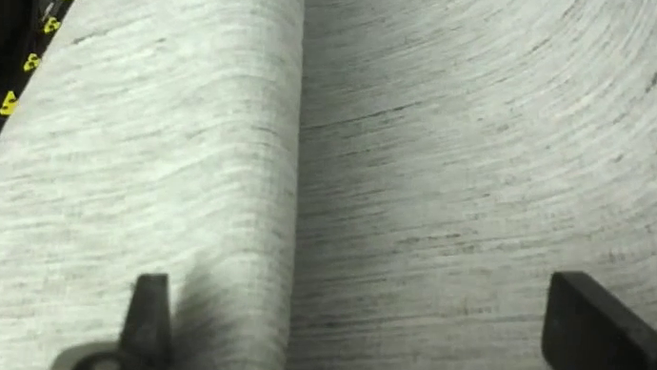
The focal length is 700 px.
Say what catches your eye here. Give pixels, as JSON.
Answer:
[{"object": "curtain", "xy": [218, 100]}]

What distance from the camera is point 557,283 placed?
163 millimetres

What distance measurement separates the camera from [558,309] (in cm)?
16.3

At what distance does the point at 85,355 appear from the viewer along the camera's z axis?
114 millimetres

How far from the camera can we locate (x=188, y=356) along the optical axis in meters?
0.14

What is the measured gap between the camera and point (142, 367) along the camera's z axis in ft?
0.37

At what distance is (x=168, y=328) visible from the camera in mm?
136

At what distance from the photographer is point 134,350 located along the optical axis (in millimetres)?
120

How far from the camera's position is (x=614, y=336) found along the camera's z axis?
140 mm
